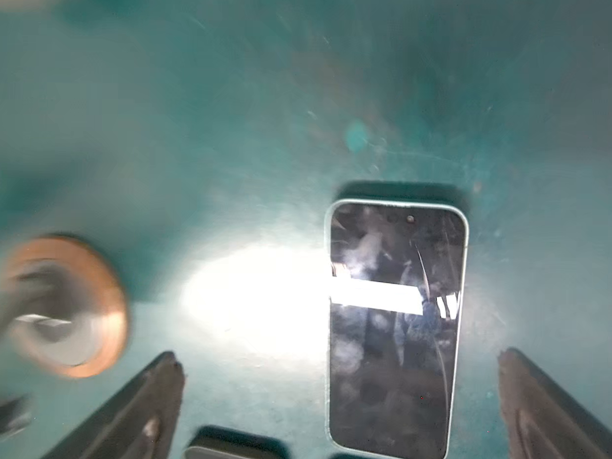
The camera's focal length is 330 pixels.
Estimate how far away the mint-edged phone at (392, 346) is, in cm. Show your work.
Physical size ≈ 15.9 cm
Opposite edges: (388, 458), (399, 181)
Apparent size = √((399 − 388)² + (458 − 181)²) = 277 px
Distance from the camera = focal length × physical size ÷ apparent size = 330 × 15.9 ÷ 277 = 18.9 cm
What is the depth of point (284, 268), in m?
0.196
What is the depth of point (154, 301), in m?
0.217
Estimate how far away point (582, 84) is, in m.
0.154
